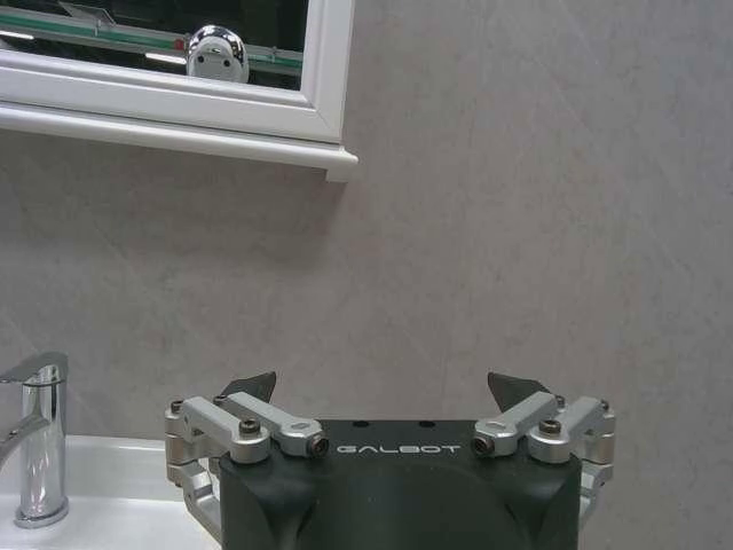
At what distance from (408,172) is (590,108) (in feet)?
0.835

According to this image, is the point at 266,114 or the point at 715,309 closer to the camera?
the point at 266,114

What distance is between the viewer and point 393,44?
549 millimetres

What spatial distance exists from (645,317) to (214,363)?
1.901 ft

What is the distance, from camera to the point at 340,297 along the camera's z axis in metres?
0.574

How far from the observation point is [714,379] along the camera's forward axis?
0.623 metres

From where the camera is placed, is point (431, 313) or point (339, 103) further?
point (431, 313)

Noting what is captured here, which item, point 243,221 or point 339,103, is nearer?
point 339,103

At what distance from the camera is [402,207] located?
569mm

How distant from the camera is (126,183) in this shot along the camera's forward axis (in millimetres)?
540

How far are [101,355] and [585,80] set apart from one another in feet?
2.325

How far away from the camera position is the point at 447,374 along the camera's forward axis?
1.948 ft

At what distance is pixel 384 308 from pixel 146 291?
0.299 metres

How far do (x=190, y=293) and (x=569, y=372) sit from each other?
0.511 meters

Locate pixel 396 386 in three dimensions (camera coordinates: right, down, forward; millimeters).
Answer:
(48, 144, 590)

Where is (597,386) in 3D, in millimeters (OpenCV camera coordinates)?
(326, 150, 610)

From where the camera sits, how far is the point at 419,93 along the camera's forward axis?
1.826 feet

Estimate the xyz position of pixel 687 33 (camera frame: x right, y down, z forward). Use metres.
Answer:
(0.431, -0.321, 0.585)

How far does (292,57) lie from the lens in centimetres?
47.8

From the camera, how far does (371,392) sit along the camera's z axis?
1.930ft

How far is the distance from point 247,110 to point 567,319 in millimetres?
475
